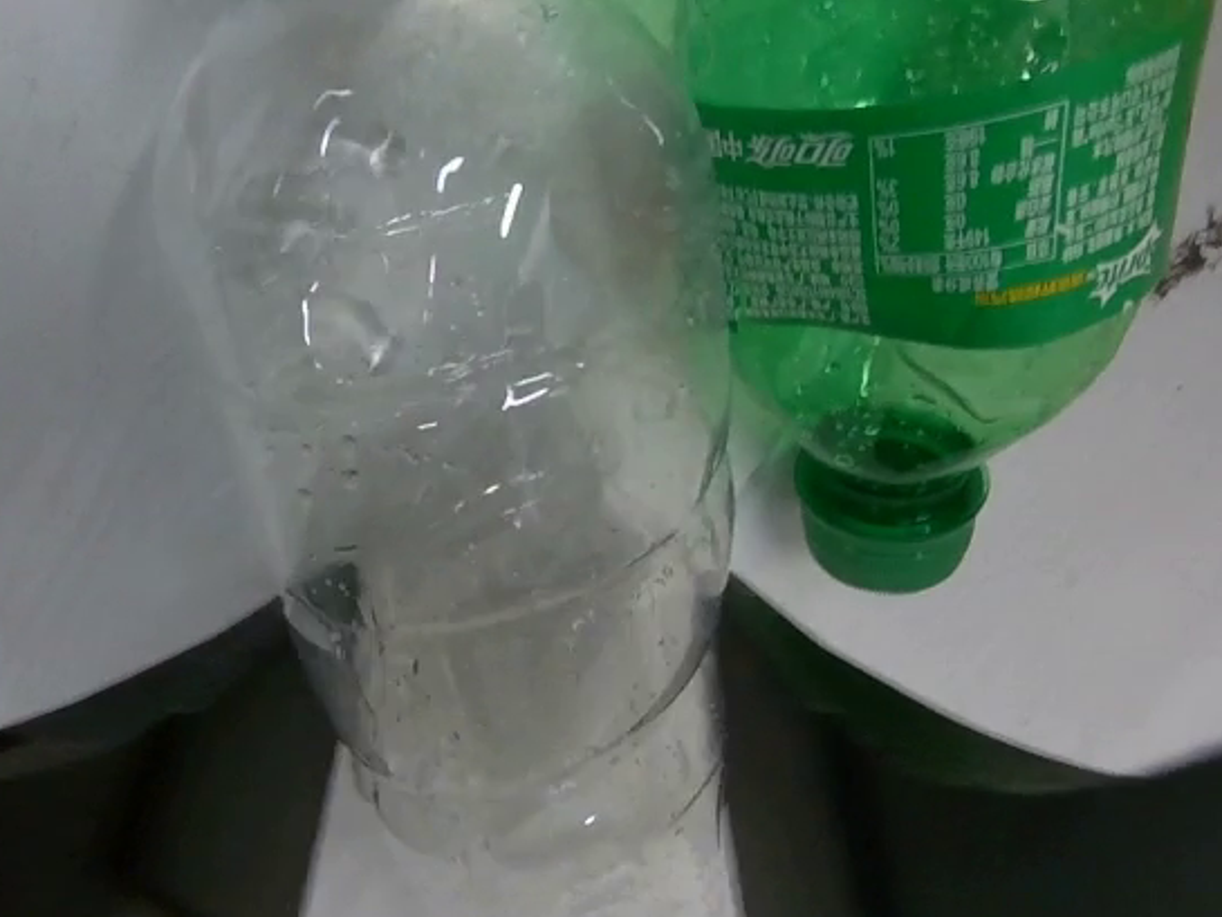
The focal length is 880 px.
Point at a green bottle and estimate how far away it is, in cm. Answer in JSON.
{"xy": [947, 122], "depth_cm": 8.8}
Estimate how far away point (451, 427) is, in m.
0.13
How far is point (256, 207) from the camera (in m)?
0.12
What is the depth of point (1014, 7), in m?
0.08
